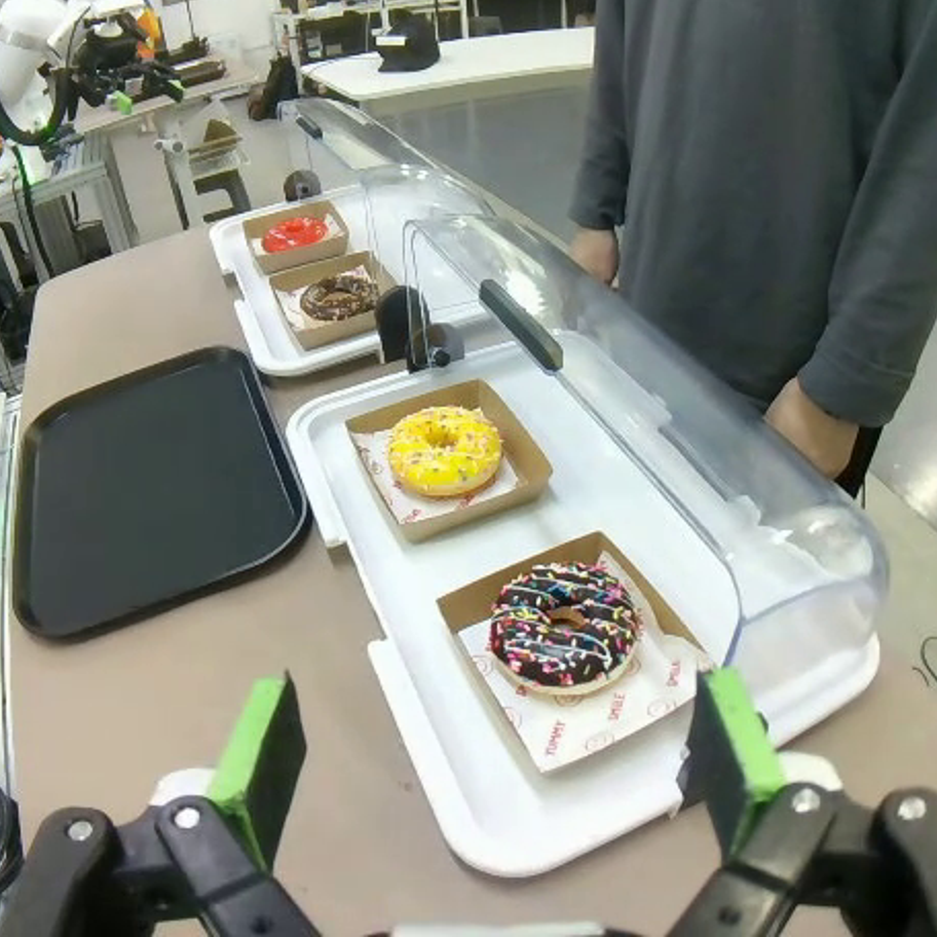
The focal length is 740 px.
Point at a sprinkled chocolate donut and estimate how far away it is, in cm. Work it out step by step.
Location: (564, 629)
Edges: (492, 628), (638, 628)
Size in pixels = 638 - 492 = 146 px
Physical size ≈ 9.1 cm
Depth = focal length × physical size / size in pixels = 740 × 9.1 / 146 = 46.1 cm
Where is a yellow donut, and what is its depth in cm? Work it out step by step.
Location: (446, 453)
Edges: (389, 452), (500, 452)
Size in pixels = 500 - 389 = 111 px
Physical size ≈ 8.9 cm
Depth = focal length × physical size / size in pixels = 740 × 8.9 / 111 = 59.3 cm
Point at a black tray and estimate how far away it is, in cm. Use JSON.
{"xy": [163, 494], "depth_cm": 62.5}
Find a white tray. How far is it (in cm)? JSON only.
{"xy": [514, 818], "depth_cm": 38.3}
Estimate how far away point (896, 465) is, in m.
1.731
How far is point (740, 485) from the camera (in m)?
0.354
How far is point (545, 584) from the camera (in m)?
0.471
